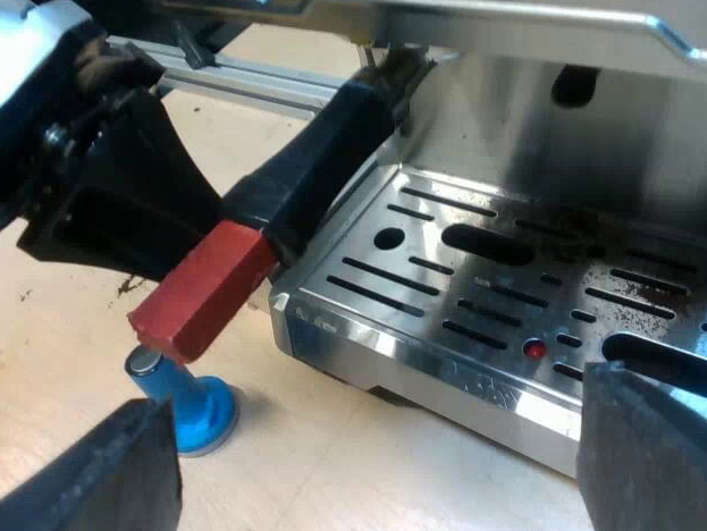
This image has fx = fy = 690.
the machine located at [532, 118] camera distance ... 0.360 meters
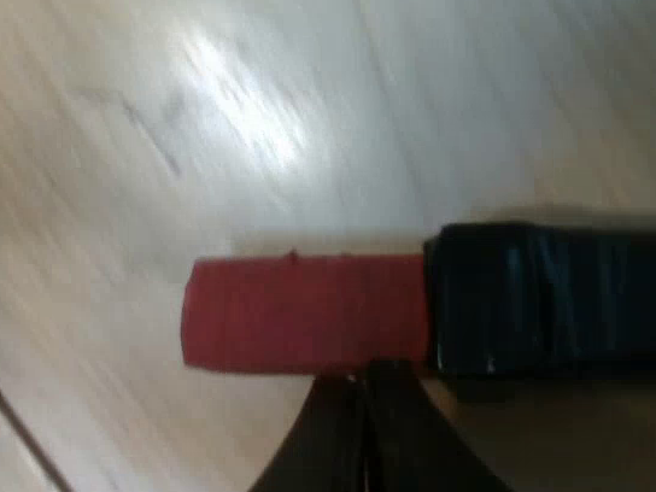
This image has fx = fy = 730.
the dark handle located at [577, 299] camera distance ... 0.106 meters
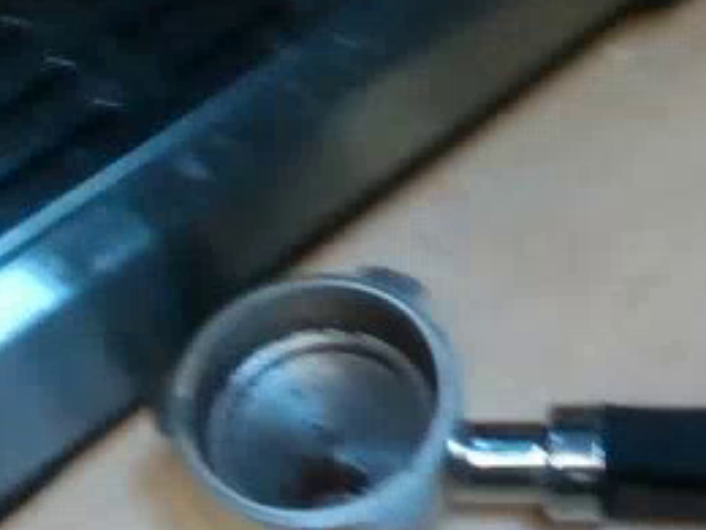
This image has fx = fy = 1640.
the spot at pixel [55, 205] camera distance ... 0.347 meters
